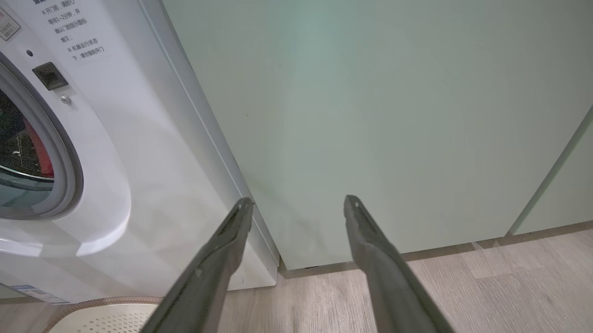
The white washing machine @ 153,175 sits 10.0 in from the camera.
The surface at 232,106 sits 8.3 in from the camera.
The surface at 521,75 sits 8.2 in from the camera.
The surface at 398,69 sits 7.8 in from the camera.
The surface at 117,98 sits 7.6 in from the camera.
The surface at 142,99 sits 7.7 in from the camera.
